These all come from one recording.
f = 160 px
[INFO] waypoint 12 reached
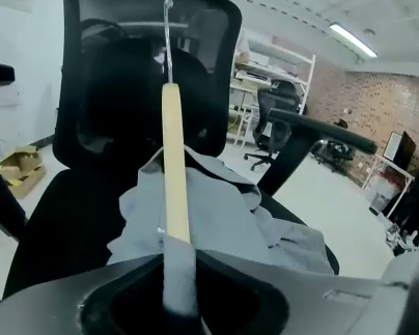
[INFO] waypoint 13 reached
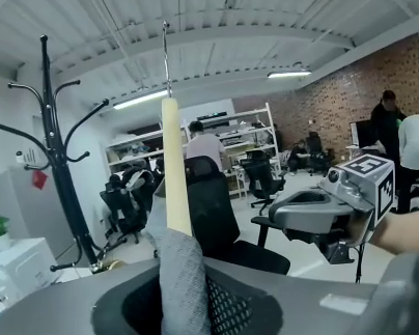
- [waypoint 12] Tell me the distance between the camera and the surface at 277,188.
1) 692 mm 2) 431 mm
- 2
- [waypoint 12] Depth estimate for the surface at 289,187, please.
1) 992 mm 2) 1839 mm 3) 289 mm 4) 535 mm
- 2
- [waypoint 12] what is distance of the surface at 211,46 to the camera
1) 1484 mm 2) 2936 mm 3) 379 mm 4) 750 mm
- 3
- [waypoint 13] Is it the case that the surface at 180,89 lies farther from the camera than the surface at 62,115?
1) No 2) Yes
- 2
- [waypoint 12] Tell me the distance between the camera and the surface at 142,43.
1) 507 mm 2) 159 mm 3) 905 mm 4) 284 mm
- 4
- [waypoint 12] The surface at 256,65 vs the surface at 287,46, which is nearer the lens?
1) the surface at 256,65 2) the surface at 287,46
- 1
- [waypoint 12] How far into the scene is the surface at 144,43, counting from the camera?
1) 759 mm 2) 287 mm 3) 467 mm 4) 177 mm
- 2
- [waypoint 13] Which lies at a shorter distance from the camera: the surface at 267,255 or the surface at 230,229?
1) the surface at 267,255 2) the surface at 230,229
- 1
